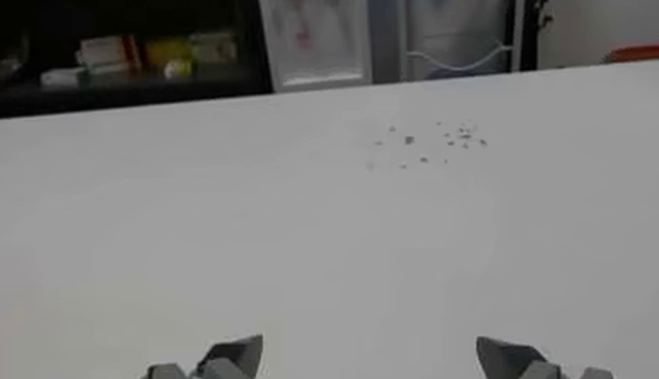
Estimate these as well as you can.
Q1. Pixel 345,357 to pixel 557,262, how far (mm)? No need to be exact. Digits only.
A1. 160

Q2. Tell me the distance from the viewpoint to pixel 436,9. Give it in mm. No need to be exact. Digits only.
A2. 1885

Q3. nearer the camera? pixel 557,262 or pixel 408,350
A3. pixel 408,350

Q4. What distance separates pixel 258,275 from the camera (mm)? No need to be exact. Digits only.
A4. 397

Q5. What's the distance to pixel 345,357 from the camera position (mm)? No need to be exact. Digits only.
A5. 324

Q6. Based on this photo, what's the distance between pixel 258,275 and pixel 615,330 (mm)? No need to be exact. Digits only.
A6. 230

Q7. How far is pixel 581,367 from me, looking through this camera (mm)? No need to be exact. Digits only.
A7. 296

